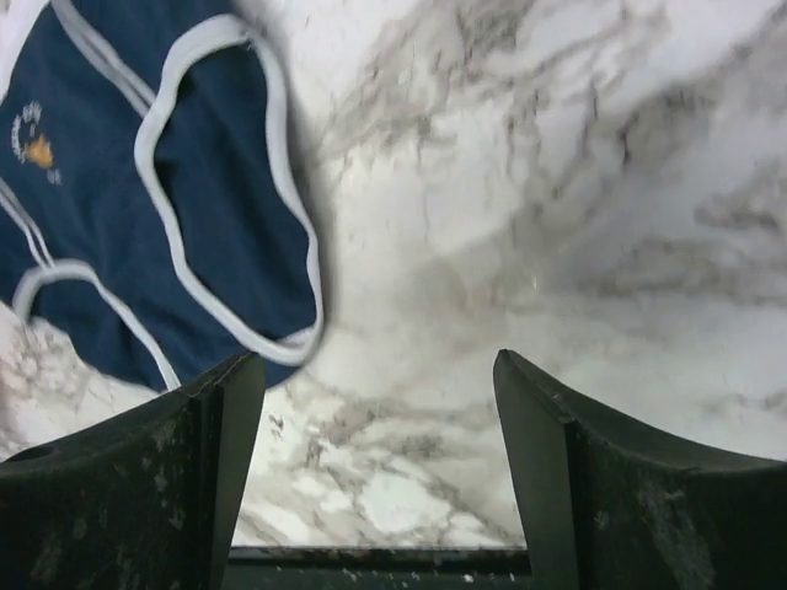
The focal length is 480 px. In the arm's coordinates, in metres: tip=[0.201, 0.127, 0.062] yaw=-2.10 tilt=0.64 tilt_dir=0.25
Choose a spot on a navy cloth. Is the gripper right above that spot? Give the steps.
Navy cloth: at (86, 197)
Going straight down, the gripper lands at: (440, 300)
Error right in the image ≈ -0.189 m
Error up in the image ≈ 0.027 m
Image right, in the arm's axes = (cos(yaw), sin(yaw)) = (cos(-2.10), sin(-2.10)) = (-0.505, -0.863)
Image up, in the arm's axes = (-sin(yaw), cos(yaw)) = (0.863, -0.505)
Move = error right × image right + error up × image up = -0.189 × (-0.505, -0.863) + 0.027 × (0.863, -0.505) = (0.119, 0.149) m
Goal = tip + move = (0.201, 0.127) + (0.119, 0.149) = (0.320, 0.276) m
Length of the move = √(0.119² + 0.149²) = 0.191 m
Lined up (within 0.02 m)? 0.191 ≥ 0.02, so no
